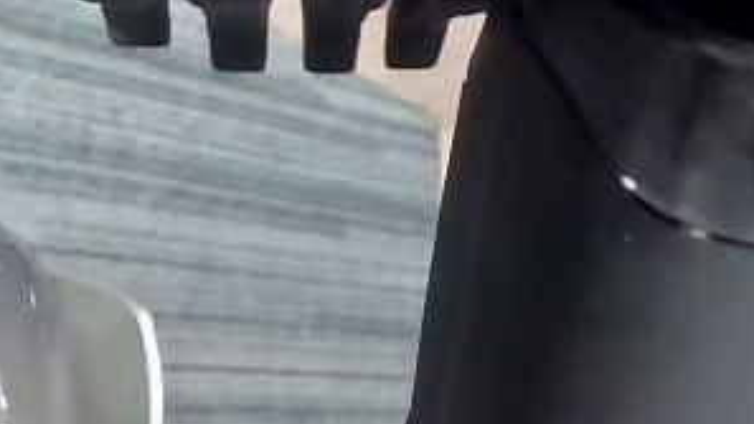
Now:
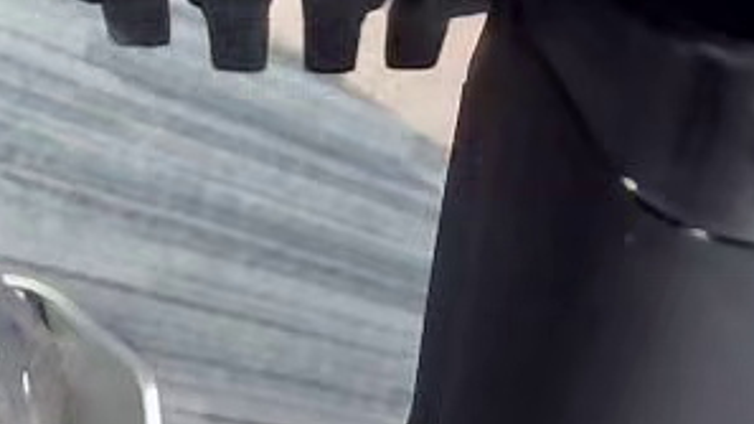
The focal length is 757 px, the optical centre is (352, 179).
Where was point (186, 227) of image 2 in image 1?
[81, 174]
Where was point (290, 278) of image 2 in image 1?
[200, 216]
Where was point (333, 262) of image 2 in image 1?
[245, 196]
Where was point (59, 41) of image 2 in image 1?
out of view
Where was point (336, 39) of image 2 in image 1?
on the gripper
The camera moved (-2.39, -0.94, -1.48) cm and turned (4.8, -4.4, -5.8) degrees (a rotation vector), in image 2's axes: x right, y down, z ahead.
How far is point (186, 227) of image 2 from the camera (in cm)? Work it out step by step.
Match in image 1: (81, 174)
Lens distortion: small
Corrected for the turn = (81, 174) rotated by (-4.8, 4.4, 5.8) degrees = (143, 213)
Parallax in x = 143 - 186 = -43 px
Pixels from centre = 143 - 352 = -209 px
Depth = (focal length * move right - pixels from centre * move ahead) / parallax = (757 * (-2.39) - (-209) * (-1.48)) / (-43) = (-1809.23 - 309.32) / (-43) = -2118.55 / (-43) = 49.3 cm
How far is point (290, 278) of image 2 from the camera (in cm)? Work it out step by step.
Match in image 1: (200, 216)
Lens distortion: small
Corrected for the turn = (200, 216) rotated by (-4.8, 4.4, 5.8) degrees = (253, 266)
Parallax in x = 253 - 290 = -37 px
Pixels from centre = 253 - 352 = -99 px
Depth = (focal length * move right - pixels from centre * move ahead) / parallax = (757 * (-2.39) - (-99) * (-1.48)) / (-37) = (-1809.23 - 146.52) / (-37) = -1955.75 / (-37) = 52.9 cm
